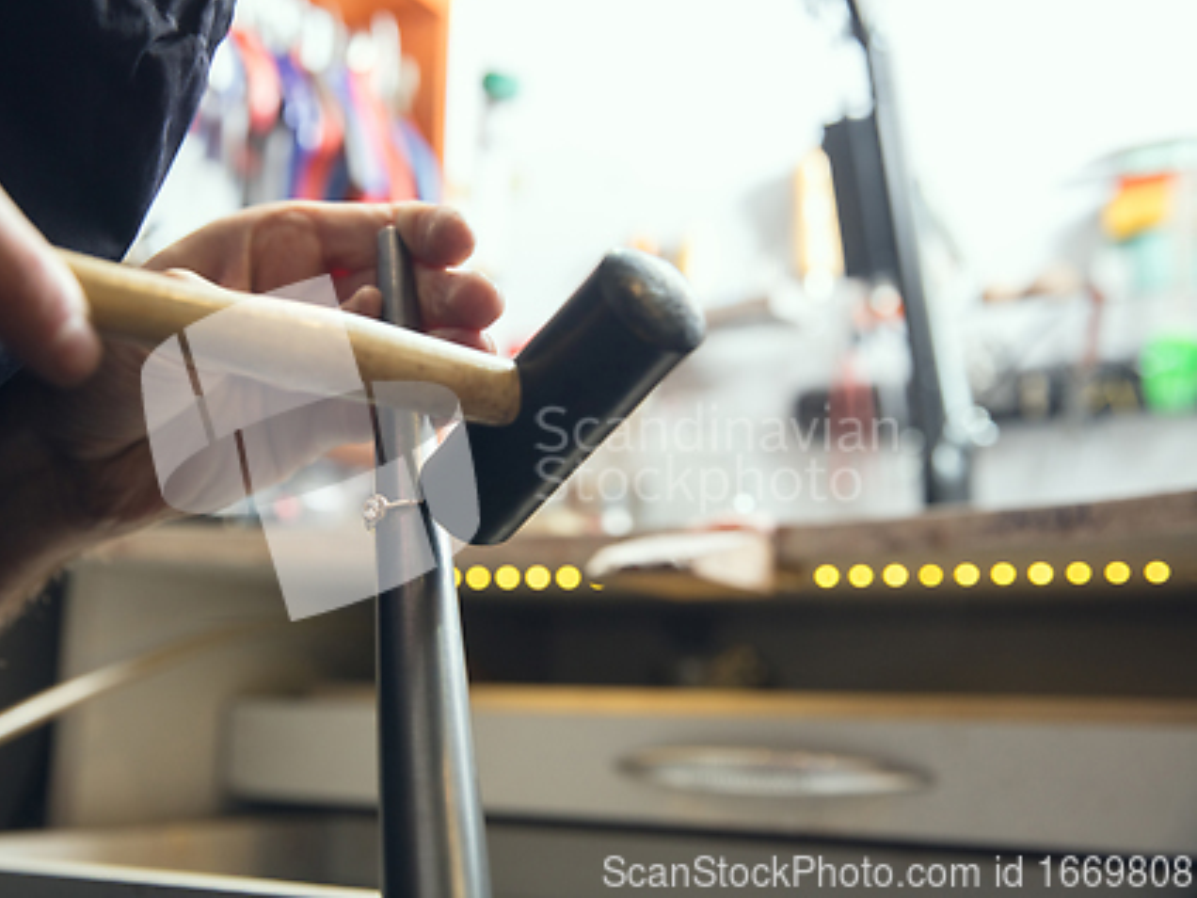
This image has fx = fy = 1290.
The width across the metal rod works out to 22 millimeters.
Seen from the camera, the mallet at (486, 388) lies at a depth of 377 millimeters.
